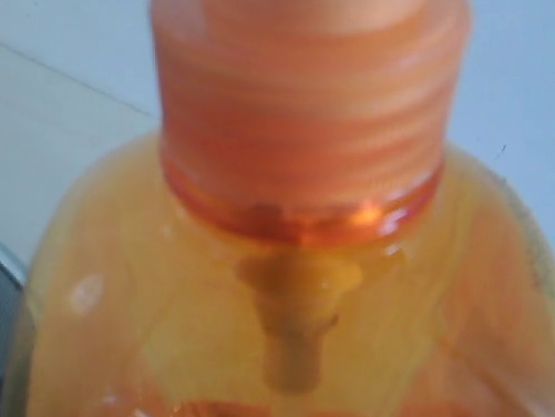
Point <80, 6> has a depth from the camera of 400 mm.
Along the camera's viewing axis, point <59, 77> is 420 mm out.
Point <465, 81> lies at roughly 330 mm from the camera.
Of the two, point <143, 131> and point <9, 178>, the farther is point <143, 131>.
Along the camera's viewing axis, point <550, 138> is 331 mm out.
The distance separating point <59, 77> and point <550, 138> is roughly 349 mm.
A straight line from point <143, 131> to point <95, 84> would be 66 mm long.
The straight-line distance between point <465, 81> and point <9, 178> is 282 mm.
